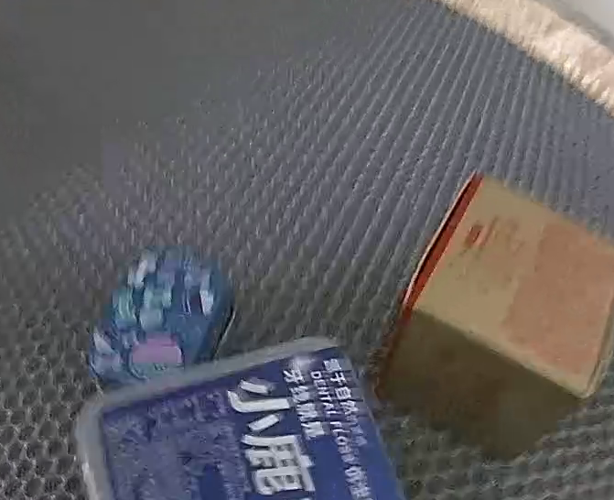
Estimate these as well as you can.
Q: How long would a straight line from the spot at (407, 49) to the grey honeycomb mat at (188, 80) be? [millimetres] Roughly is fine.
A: 101 mm
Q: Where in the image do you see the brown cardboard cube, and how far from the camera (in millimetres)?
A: (518, 327), 112 mm
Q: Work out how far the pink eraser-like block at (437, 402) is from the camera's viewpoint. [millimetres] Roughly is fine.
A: not visible
